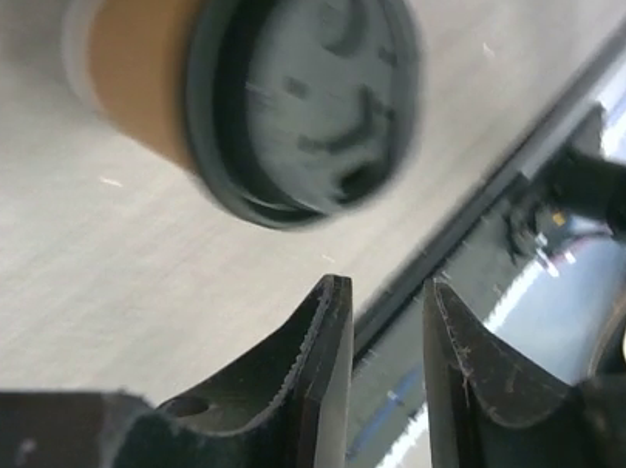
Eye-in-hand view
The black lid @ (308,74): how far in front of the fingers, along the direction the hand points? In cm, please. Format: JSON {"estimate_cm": 5.0}
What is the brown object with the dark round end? It looks like a disposable coffee cup with a lid on it.
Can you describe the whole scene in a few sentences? A brown cup with a dark lid lies on its side on a pale, wood-like tabletop, seen past two dark gripper fingers. Beyond the table's dark edge there is some black equipment with wires, out of focus. The view is tilted and rather blurry.
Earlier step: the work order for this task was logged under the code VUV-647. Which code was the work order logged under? The work order was logged under VUV-647.
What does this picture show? It shows a robot gripper's view of a lidded cup tipped over on a light tabletop.
